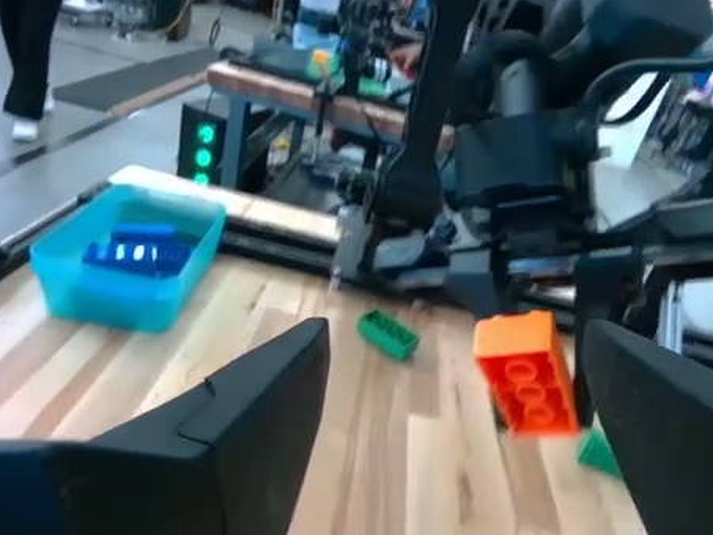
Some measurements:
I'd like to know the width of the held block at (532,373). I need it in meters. 0.034 m
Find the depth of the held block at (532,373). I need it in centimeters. 21.1 cm
